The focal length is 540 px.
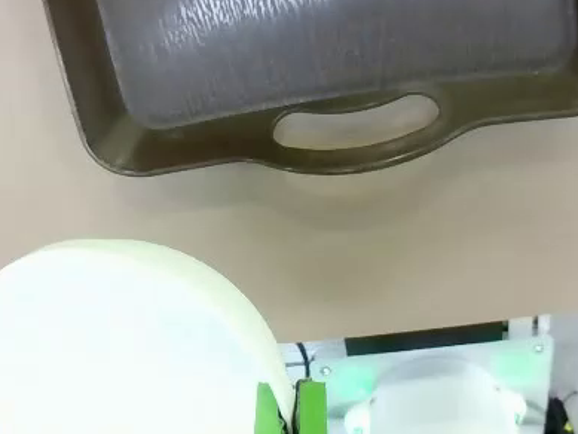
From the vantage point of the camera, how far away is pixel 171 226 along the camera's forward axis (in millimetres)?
321

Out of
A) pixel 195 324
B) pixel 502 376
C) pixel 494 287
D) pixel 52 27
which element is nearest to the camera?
pixel 195 324

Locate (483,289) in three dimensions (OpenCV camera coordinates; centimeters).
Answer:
(11.8, 4.2, 31.1)

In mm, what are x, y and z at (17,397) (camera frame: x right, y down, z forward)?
(-87, 56, 150)

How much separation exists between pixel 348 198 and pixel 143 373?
178 mm

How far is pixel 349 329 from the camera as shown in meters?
0.334

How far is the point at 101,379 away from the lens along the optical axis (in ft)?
0.494

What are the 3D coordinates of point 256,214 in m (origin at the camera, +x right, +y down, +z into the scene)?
(-0.019, -0.001, 0.311)

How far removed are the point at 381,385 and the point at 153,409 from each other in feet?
1.259

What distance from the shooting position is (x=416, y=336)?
476 mm

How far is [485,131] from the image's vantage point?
0.275 meters

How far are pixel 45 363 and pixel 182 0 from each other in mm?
197

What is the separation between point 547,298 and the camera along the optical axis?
1.006ft

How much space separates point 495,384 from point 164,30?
0.429 meters

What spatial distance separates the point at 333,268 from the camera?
0.319 meters

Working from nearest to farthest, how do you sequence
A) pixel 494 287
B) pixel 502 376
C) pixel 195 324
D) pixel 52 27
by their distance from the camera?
pixel 195 324
pixel 52 27
pixel 494 287
pixel 502 376

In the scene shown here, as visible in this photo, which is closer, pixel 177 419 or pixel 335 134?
pixel 177 419

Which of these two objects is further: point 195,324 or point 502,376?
point 502,376

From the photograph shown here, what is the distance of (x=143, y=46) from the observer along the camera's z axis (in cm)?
27.7

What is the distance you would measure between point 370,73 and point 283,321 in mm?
163

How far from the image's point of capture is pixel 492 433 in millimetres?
422

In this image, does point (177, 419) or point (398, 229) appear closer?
point (177, 419)

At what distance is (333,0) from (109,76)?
127mm
